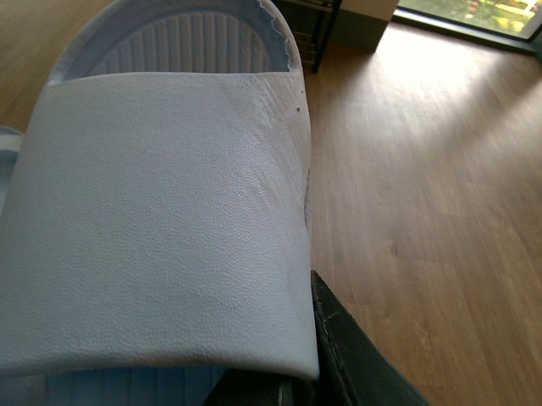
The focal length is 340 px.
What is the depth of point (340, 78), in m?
1.097
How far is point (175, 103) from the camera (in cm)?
7.6
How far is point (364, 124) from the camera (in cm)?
95.9
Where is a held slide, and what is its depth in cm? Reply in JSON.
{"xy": [170, 211], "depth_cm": 6.5}
